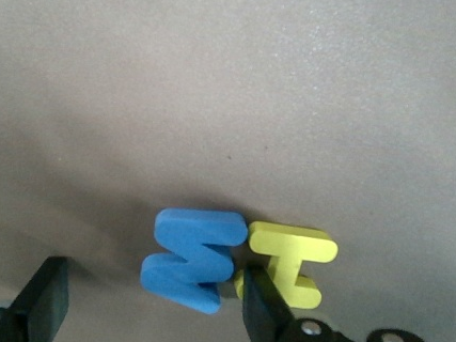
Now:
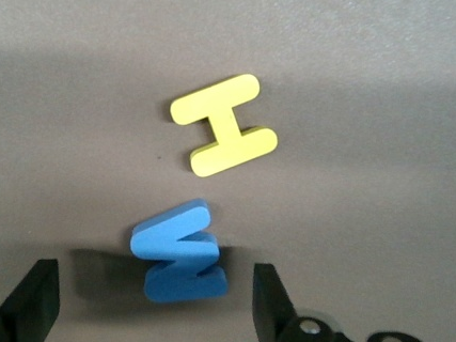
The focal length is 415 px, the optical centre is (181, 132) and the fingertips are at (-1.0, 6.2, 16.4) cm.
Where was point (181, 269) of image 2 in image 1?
[188, 271]
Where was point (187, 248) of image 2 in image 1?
[206, 255]
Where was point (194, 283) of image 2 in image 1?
[191, 291]
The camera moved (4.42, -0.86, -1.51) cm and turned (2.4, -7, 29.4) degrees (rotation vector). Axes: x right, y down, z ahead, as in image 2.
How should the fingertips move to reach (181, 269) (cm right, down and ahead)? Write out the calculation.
Match in image 1: (188, 271)
Lens distortion: small
With the camera's turn undone = (188, 271) rotated by (-2.4, 7, -29.4) degrees = (312, 258)
Disparity in x = 312 - 181 = 131 px
Pixels from centre = 312 - 181 = 131 px
Depth = (focal length · move right - pixels from centre · move ahead) / disparity = (415 · 4.42 - 131 · (-1.51)) / 131 = (1834.3 - (-197.81)) / 131 = 2032.11 / 131 = 15.5 cm
Right of the camera = (x - centre x) · depth / focal length = (181 - 181) · 15.5 / 415 = 0.0 cm
Down from the camera = (y - centre y) · depth / focal length = (269 - 132) · 15.5 / 415 = 5.1 cm
From the fingertips = (right, down, depth) - fingertips = (0.0, 5.1, 15.5) - (-1.0, 6.2, 16.4) = (1.0, -1.1, -0.9) cm
Between the fingers? maybe
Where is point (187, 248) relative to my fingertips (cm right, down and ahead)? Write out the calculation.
Match in image 1: (206, 255)
Lens distortion: small
With the camera's turn undone = (206, 255) rotated by (-2.4, 7, -29.4) degrees = (320, 234)
Disparity in x = 320 - 187 = 133 px
Pixels from centre = 320 - 181 = 139 px
Depth = (focal length · move right - pixels from centre · move ahead) / disparity = (415 · 4.42 - 139 · (-1.51)) / 133 = (1834.3 - (-209.89)) / 133 = 2044.19 / 133 = 15.4 cm
Right of the camera = (x - centre x) · depth / focal length = (187 - 181) · 15.4 / 415 = 0.2 cm
Down from the camera = (y - centre y) · depth / focal length = (248 - 132) · 15.4 / 415 = 4.3 cm
From the fingertips = (right, down, depth) - fingertips = (0.2, 4.3, 15.4) - (-1.0, 6.2, 16.4) = (1.2, -1.9, -1.0) cm
Between the fingers? no
